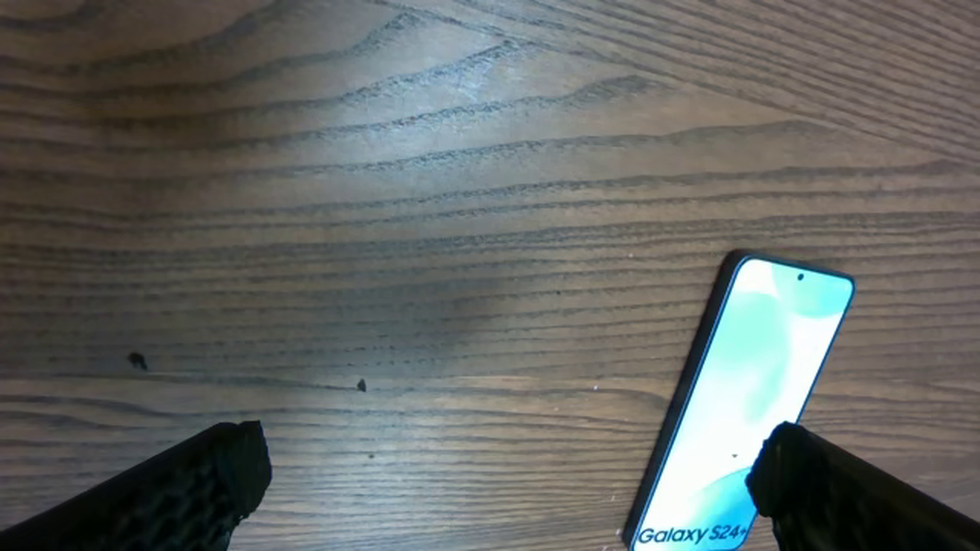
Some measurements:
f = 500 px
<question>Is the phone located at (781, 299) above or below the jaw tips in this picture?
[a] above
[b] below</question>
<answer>[a] above</answer>
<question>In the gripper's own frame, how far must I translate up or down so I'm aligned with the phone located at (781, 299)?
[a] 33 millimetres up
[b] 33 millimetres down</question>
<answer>[b] 33 millimetres down</answer>
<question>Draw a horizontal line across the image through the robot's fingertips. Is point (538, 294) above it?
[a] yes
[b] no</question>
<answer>[a] yes</answer>
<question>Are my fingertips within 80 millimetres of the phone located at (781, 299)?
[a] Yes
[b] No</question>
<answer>[b] No</answer>
